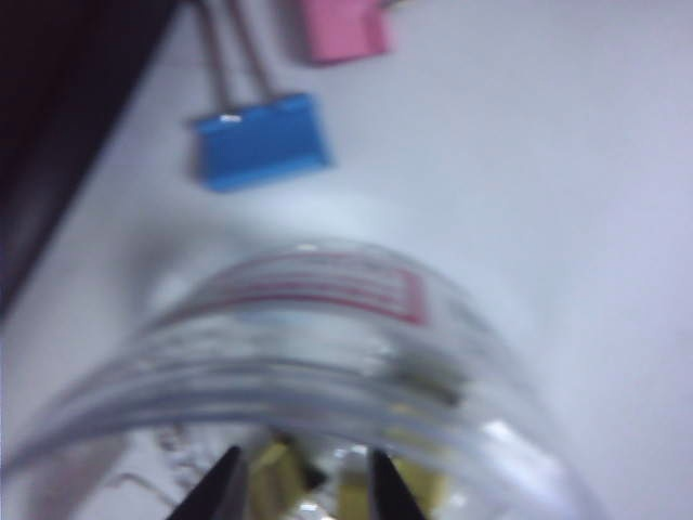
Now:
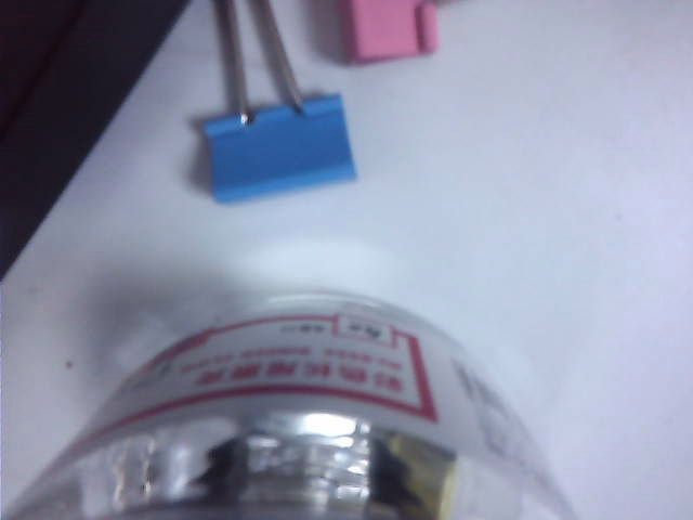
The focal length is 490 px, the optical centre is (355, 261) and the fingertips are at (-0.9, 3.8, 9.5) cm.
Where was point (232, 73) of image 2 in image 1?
[217, 79]
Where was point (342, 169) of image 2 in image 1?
[316, 158]
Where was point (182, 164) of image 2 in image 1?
[182, 159]
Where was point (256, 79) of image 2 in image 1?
[238, 83]
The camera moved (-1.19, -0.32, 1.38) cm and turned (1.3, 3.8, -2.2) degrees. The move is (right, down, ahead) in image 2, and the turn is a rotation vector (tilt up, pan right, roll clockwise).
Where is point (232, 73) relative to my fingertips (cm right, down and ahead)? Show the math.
Match in image 1: (217, 79)
Lens distortion: small
Corrected for the turn = (217, 79) rotated by (-1.3, -3.8, 2.2) degrees = (190, 82)
Disparity in x = 190 - 232 = -42 px
Pixels from centre = 190 - 355 = -165 px
Depth = (focal length * move right - pixels from centre * move ahead) / disparity = (490 * (-1.19) - (-165) * 1.38) / (-42) = (-583.1 - (-227.7)) / (-42) = -355.4 / (-42) = 8.5 cm
Right of the camera = (x - centre x) * depth / focal length = (232 - 355) * 8.5 / 490 = -2.1 cm
Down from the camera = (y - centre y) * depth / focal length = (73 - 261) * 8.5 / 490 = -3.3 cm
From the fingertips = (right, down, depth) - fingertips = (-2.1, -3.3, 8.5) - (-0.9, 3.8, 9.5) = (-1.2, -7.1, -1.0) cm
Between the fingers? no
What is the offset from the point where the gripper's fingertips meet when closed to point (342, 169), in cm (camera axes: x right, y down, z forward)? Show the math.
Match in image 1: (316, 158)
Lens distortion: small
Corrected for the turn = (316, 158) rotated by (-1.3, -3.8, 2.2) degrees = (287, 167)
Disparity in x = 287 - 342 = -55 px
Pixels from centre = 287 - 355 = -68 px
Depth = (focal length * move right - pixels from centre * move ahead) / disparity = (490 * (-1.19) - (-68) * 1.38) / (-55) = (-583.1 - (-93.84)) / (-55) = -489.26 / (-55) = 8.9 cm
Right of the camera = (x - centre x) * depth / focal length = (342 - 355) * 8.9 / 490 = -0.2 cm
Down from the camera = (y - centre y) * depth / focal length = (169 - 261) * 8.9 / 490 = -1.7 cm
From the fingertips = (right, down, depth) - fingertips = (-0.2, -1.7, 8.9) - (-0.9, 3.8, 9.5) = (0.7, -5.5, -0.6) cm
Between the fingers? no
